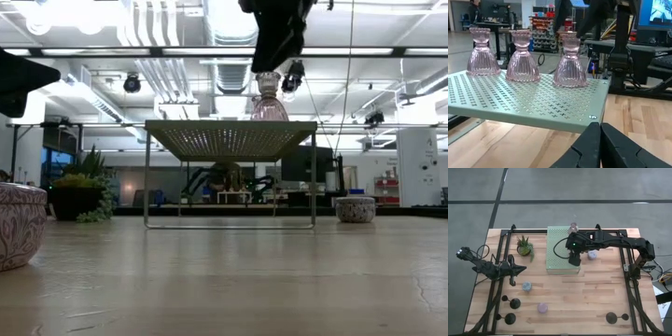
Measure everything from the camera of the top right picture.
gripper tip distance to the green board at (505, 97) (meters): 0.22
